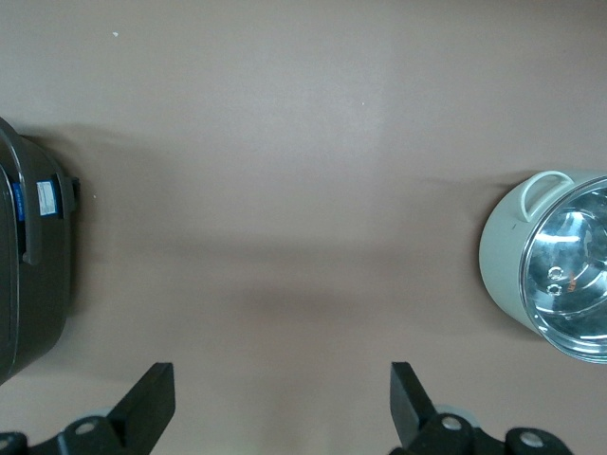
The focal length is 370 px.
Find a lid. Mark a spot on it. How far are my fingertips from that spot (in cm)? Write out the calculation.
Where the fingertips would meet: at (283, 370), depth ≈ 16.4 cm
Lid: at (563, 279), depth ≈ 55.2 cm
Forward = object depth - fingertip depth = 55.2 - 16.4 = 38.8 cm
Right of the fingertips ≈ 40.0 cm
Down from the fingertips ≈ 1.0 cm
Straight-line distance = sqrt(forward^2 + right^2 + down^2) = sqrt(38.8^2 + 40.0^2 + 1.0^2) = 55.7 cm
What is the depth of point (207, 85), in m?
0.551
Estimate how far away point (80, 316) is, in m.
0.612
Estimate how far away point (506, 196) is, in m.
0.540
